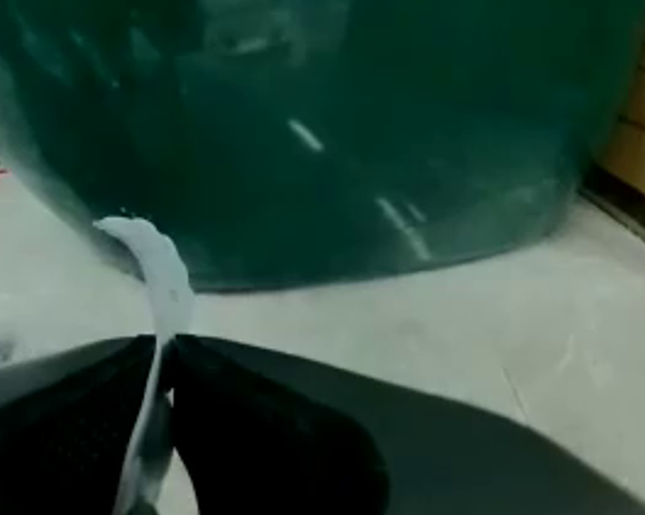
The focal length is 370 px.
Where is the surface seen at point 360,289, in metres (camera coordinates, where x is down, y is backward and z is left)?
(0.040, -0.512, -0.048)

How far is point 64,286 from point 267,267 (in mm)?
283

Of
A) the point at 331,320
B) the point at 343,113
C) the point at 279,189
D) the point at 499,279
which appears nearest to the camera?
the point at 343,113

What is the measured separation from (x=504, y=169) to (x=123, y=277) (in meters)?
0.490

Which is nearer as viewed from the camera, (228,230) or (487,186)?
(228,230)

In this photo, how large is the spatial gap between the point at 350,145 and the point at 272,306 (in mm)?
232

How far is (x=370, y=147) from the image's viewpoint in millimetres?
328

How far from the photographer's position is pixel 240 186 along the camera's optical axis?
1.067 feet

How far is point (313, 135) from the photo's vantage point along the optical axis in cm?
29.8

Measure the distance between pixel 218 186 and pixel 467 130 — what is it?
23.8cm

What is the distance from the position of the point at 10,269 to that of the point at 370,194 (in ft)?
1.685

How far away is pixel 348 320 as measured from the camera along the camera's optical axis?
46.8 cm

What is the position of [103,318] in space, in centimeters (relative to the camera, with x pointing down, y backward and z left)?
(8.8, -40.7, 25.6)

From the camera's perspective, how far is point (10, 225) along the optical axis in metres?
0.510

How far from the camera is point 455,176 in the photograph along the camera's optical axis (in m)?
0.399

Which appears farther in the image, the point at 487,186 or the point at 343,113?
the point at 487,186

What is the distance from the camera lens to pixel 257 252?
1.352ft

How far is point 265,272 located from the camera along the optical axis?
0.447 m

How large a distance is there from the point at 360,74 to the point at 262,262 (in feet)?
0.784

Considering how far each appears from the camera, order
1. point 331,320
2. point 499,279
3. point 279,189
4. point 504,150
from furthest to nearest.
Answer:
point 499,279, point 331,320, point 504,150, point 279,189

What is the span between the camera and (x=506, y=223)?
0.517m

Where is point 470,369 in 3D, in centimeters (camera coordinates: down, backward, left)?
(12.2, -43.1, -16.2)

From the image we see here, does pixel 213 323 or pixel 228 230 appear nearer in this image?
pixel 228 230
